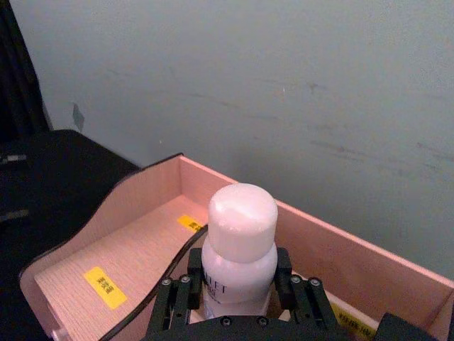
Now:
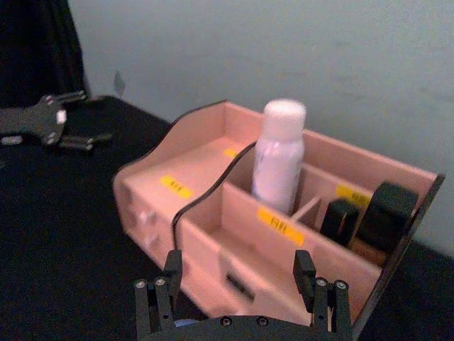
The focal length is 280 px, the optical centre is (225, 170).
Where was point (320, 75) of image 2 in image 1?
[294, 121]
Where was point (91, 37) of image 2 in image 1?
[46, 66]
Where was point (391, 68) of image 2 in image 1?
[381, 118]
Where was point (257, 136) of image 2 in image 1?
hidden
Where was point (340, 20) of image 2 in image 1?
[315, 57]
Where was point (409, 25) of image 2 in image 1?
[402, 67]
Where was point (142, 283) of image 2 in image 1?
on the gripper
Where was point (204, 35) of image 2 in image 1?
[161, 70]
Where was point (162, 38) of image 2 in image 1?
[116, 70]
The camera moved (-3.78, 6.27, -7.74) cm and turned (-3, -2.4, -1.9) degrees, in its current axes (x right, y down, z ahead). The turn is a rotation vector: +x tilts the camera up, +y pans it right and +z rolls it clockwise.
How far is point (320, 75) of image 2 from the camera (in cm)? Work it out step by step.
Same point in image 1: (294, 121)
Lens distortion: small
Corrected for the turn = (294, 121) rotated by (3, 2.4, 1.9) degrees = (309, 108)
Parallax in y = 108 - 75 = 33 px
Pixels from centre = 108 - 170 = -62 px
Depth = (focal length * move down - pixels from centre * move ahead) / parallax = (280 * 6.27 - (-62) * (-7.74)) / 33 = (1755.6 - 479.88) / 33 = 1275.72 / 33 = 38.7 cm
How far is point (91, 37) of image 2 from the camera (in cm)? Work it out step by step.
Same point in image 1: (46, 66)
Lens distortion: small
Corrected for the turn = (46, 66) rotated by (3, 2.4, 1.9) degrees = (62, 46)
Parallax in x = 62 - 91 = -29 px
Pixels from centre = 62 - 225 = -163 px
Depth = (focal length * move right - pixels from centre * move ahead) / parallax = (280 * (-3.78) - (-163) * (-7.74)) / (-29) = (-1058.4 - 1261.62) / (-29) = -2320.02 / (-29) = 80.0 cm
